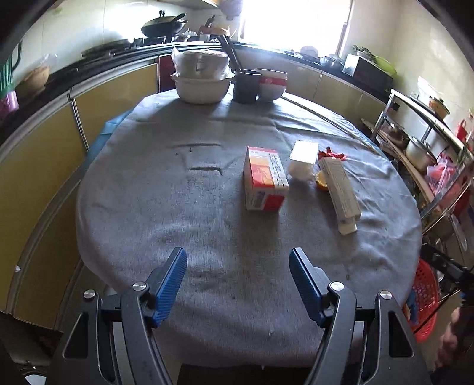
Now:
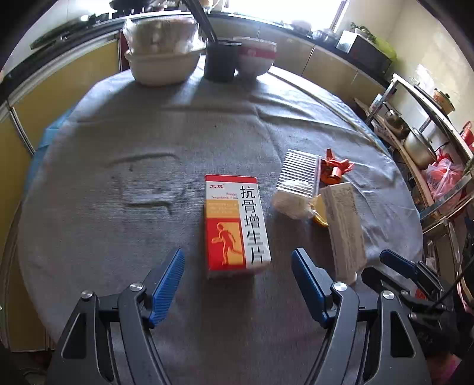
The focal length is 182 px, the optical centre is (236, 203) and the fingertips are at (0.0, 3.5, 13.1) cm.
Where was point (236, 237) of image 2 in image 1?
[268, 173]
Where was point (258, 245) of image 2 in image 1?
[281, 179]
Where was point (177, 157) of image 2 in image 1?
[222, 146]
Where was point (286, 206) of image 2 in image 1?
[297, 172]
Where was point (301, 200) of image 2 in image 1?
[307, 168]
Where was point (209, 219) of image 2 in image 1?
[250, 164]
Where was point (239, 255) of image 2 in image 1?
[270, 180]
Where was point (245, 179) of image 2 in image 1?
[271, 150]
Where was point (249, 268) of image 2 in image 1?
[276, 189]
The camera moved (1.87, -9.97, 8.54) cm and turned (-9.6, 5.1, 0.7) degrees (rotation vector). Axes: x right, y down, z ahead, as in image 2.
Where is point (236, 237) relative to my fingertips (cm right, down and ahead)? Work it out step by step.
Same point in image 1: (268, 173)
Lens distortion: small
With the camera's turn undone = (268, 173) rotated by (9.6, -5.1, -0.7) degrees = (252, 141)
Shift in y = 141 - 237 = -96 px
Pixels from centre = 141 - 203 = -62 px
Depth = (focal length * move down - pixels from centre * move ahead) / shift = (182 * (-9.97) - (-62) * 8.54) / (-96) = (-1814.54 - (-529.48)) / (-96) = -1285.06 / (-96) = 13.4 cm
Right of the camera = (x - centre x) * depth / focal length = (236 - 236) * 13.4 / 182 = 0.0 cm
Down from the camera = (y - centre y) * depth / focal length = (237 - 203) * 13.4 / 182 = 2.5 cm
Offset = (right, down, depth) - fingertips = (0.0, 2.5, 13.4) - (0.0, 3.5, 13.1) = (0.0, -1.0, 0.3) cm
Would closing now pinch that exact spot? yes
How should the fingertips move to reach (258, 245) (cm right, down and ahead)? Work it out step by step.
Same point in image 1: (281, 179)
Lens distortion: small
With the camera's turn undone = (281, 179) rotated by (9.6, -5.1, -0.7) degrees = (265, 147)
Shift in y = 147 - 245 = -98 px
Pixels from centre = 147 - 203 = -56 px
Depth = (focal length * move down - pixels from centre * move ahead) / shift = (182 * (-9.97) - (-56) * 8.54) / (-98) = (-1814.54 - (-478.24)) / (-98) = -1336.3 / (-98) = 13.6 cm
Right of the camera = (x - centre x) * depth / focal length = (258 - 236) * 13.6 / 182 = 1.6 cm
Down from the camera = (y - centre y) * depth / focal length = (245 - 203) * 13.6 / 182 = 3.1 cm
Offset = (right, down, depth) - fingertips = (1.6, 3.1, 13.6) - (0.0, 3.5, 13.1) = (1.6, -0.4, 0.5) cm
Would closing now pinch that exact spot? maybe
